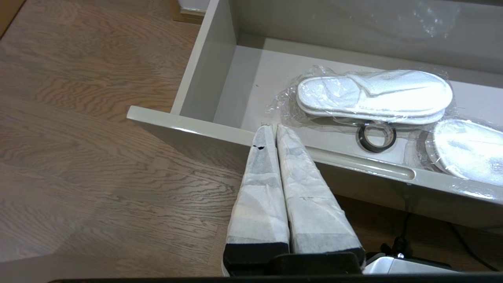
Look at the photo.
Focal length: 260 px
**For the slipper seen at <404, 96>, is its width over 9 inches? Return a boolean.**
False

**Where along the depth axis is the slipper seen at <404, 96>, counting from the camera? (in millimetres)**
It's roughly 467 millimetres from the lens.

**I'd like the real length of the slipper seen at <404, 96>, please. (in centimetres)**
It measures roughly 27.7 centimetres.

